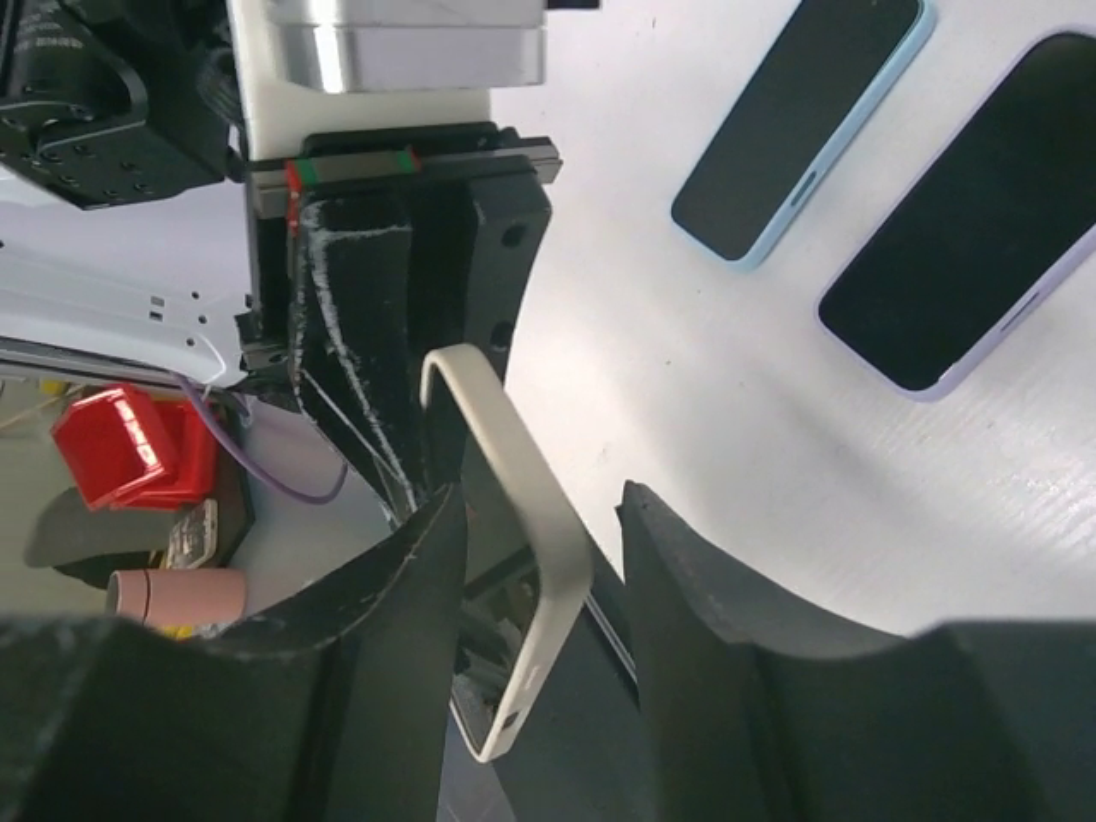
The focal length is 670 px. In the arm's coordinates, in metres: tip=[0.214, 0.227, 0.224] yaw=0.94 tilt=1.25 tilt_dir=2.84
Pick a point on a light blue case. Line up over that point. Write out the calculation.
Light blue case: at (922, 26)
Spot straight below the gripper: (543, 498)
Gap right in the image ≈ 0.046 m
Gap up in the image ≈ 0.232 m
Image right, in the arm's axes = (cos(yaw), sin(yaw)) = (cos(0.94), sin(0.94)) = (0.590, 0.808)
Image up, in the arm's axes = (-sin(yaw), cos(yaw)) = (-0.808, 0.590)
Move = gap right * image right + gap up * image up = 0.046 * (0.590, 0.808) + 0.232 * (-0.808, 0.590) = (-0.160, 0.174) m
Goal = tip + move = (0.214, 0.227) + (-0.160, 0.174) = (0.054, 0.401) m
Distance to move = sqrt((-0.160)^2 + 0.174^2) = 0.236 m
Lined up already (within 0.02 m)? 0.236 >= 0.02, so no
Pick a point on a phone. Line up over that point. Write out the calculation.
Phone: at (839, 55)
Spot straight below the gripper: (543, 498)
Gap right in the image ≈ 0.010 m
Gap up in the image ≈ 0.237 m
Image right, in the arm's axes = (cos(yaw), sin(yaw)) = (cos(0.94), sin(0.94)) = (0.590, 0.808)
Image up, in the arm's axes = (-sin(yaw), cos(yaw)) = (-0.808, 0.590)
Move = gap right * image right + gap up * image up = 0.010 * (0.590, 0.808) + 0.237 * (-0.808, 0.590) = (-0.186, 0.148) m
Goal = tip + move = (0.214, 0.227) + (-0.186, 0.148) = (0.028, 0.375) m
Distance to move = sqrt((-0.186)^2 + 0.148^2) = 0.238 m
Lined up already (within 0.02 m)? 0.238 >= 0.02, so no
